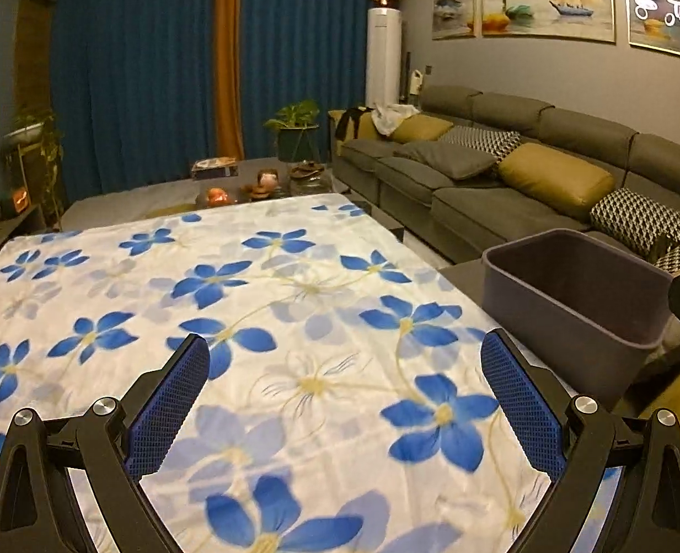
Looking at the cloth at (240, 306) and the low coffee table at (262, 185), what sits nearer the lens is the cloth.
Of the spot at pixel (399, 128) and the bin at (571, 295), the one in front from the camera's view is the bin at (571, 295).
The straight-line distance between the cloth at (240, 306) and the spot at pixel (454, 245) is 134.9 cm.
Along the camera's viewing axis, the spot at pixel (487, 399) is 25.5 cm out.
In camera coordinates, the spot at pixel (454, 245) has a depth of 153.0 cm.
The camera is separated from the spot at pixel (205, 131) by 278.1 cm.
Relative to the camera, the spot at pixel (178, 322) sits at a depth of 33.3 cm.
